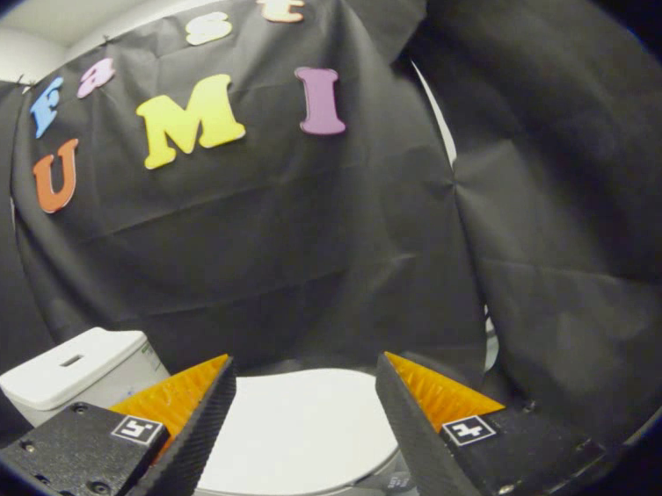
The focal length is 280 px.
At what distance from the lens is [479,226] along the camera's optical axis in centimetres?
83.6

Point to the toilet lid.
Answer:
(299, 433)

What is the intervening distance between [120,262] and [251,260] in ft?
1.869

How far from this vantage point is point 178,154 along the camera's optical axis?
87.1 cm

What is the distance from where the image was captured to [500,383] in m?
0.809

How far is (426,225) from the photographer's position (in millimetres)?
987

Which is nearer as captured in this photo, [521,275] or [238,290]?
[521,275]

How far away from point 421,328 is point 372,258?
387 mm

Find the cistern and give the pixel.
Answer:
(79,371)

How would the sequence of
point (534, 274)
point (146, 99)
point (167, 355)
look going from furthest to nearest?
point (167, 355) → point (146, 99) → point (534, 274)

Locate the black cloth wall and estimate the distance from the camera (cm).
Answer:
(268, 262), 100.5 cm

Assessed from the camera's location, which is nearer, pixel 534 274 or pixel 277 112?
pixel 534 274

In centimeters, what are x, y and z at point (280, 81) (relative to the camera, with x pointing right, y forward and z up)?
(-17.3, 86.3, 71.1)

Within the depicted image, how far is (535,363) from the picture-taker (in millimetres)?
606

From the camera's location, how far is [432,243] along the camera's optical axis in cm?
99.3

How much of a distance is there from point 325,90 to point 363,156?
0.320 m

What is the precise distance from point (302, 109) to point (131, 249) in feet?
2.943

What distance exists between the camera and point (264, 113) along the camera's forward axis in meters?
0.882

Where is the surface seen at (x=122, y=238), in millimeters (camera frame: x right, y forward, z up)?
(-816, 894, 44)

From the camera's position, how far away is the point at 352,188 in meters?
0.999
